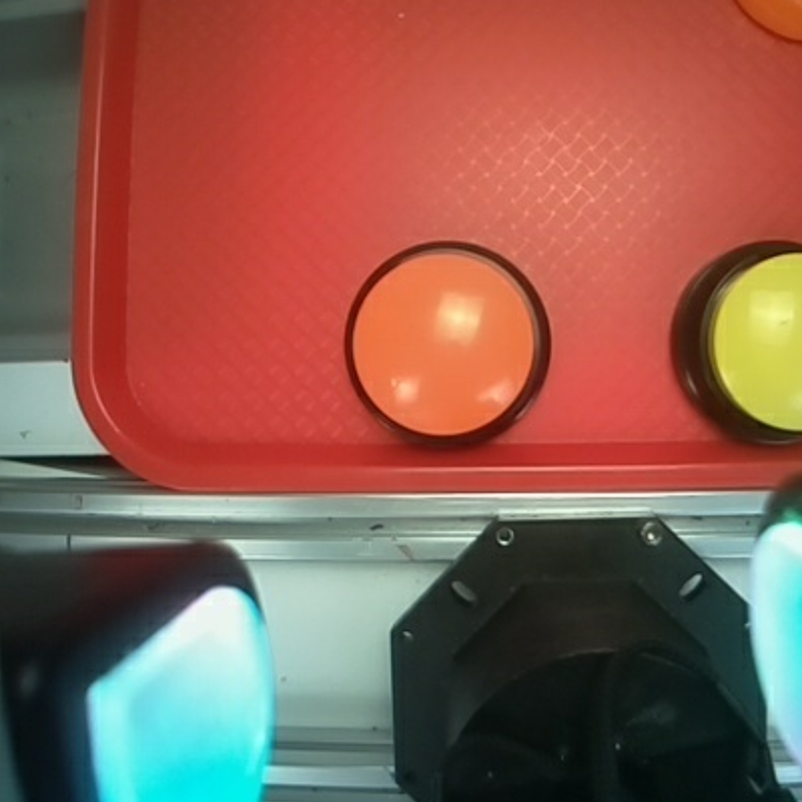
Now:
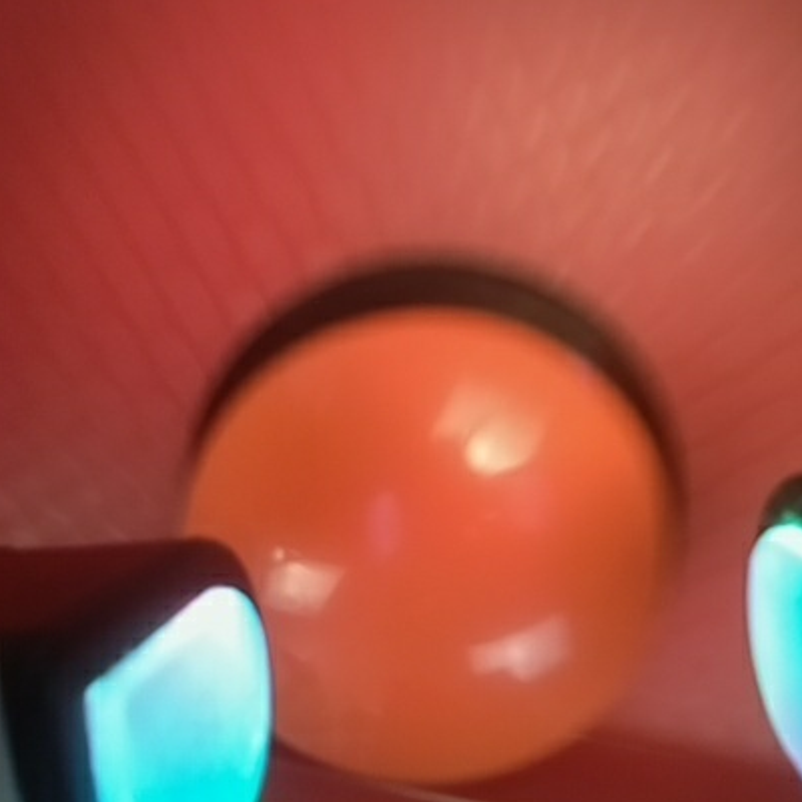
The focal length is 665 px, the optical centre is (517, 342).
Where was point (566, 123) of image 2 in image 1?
[456, 164]
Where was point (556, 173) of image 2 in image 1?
[457, 186]
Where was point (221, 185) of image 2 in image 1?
[319, 231]
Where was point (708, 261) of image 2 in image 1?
[534, 204]
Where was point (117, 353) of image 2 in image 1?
[292, 314]
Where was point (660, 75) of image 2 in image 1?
[490, 132]
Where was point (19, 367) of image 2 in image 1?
[250, 332]
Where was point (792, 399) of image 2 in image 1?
[592, 254]
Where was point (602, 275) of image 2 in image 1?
[489, 224]
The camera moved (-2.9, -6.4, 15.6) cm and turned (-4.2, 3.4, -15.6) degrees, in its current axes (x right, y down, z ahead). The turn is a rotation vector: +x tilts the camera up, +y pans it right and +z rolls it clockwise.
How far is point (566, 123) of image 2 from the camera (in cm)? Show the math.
Same point in image 1: (456, 164)
Lens distortion: small
Corrected for the turn = (456, 164) rotated by (4.2, -3.4, 15.6) degrees = (473, 94)
Disparity in x = 473 - 566 = -93 px
Pixels from centre = 473 - 517 = -44 px
Depth = (focal length · move right - pixels from centre · move ahead) / disparity = (665 · (-2.9) - (-44) · 15.6) / (-93) = (-1928.5 - (-686.4)) / (-93) = -1242.1 / (-93) = 13.4 cm
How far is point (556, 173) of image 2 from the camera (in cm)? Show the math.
Same point in image 1: (457, 186)
Lens distortion: small
Corrected for the turn = (457, 186) rotated by (4.2, -3.4, 15.6) degrees = (468, 117)
Disparity in x = 468 - 556 = -88 px
Pixels from centre = 468 - 517 = -49 px
Depth = (focal length · move right - pixels from centre · move ahead) / disparity = (665 · (-2.9) - (-49) · 15.6) / (-88) = (-1928.5 - (-764.4)) / (-88) = -1164.1 / (-88) = 13.2 cm
